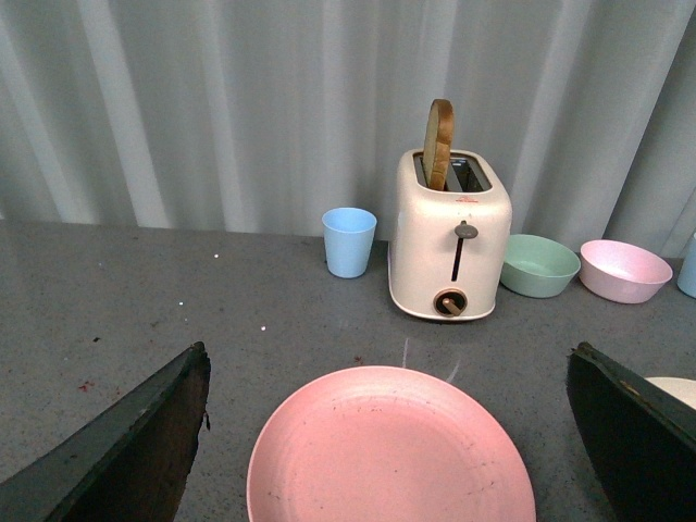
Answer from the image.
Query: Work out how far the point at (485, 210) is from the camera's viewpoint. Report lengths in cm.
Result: about 47.3 centimeters
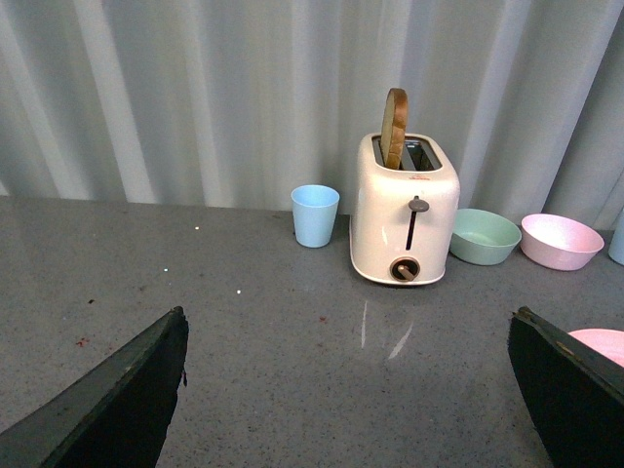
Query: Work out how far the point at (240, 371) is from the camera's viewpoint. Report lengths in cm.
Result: about 42.3 centimeters
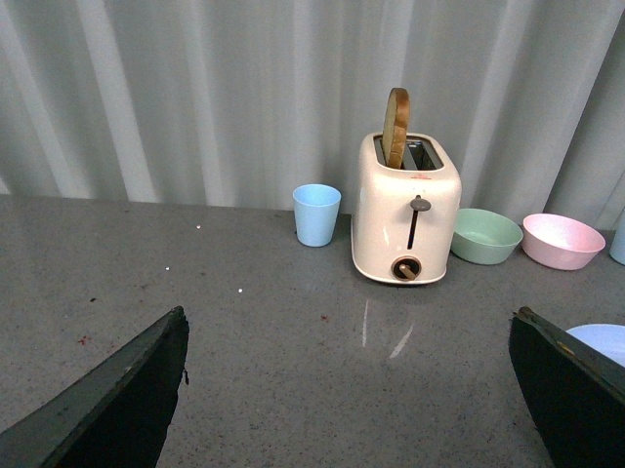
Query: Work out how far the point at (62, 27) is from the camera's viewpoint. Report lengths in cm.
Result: about 62.6 centimeters
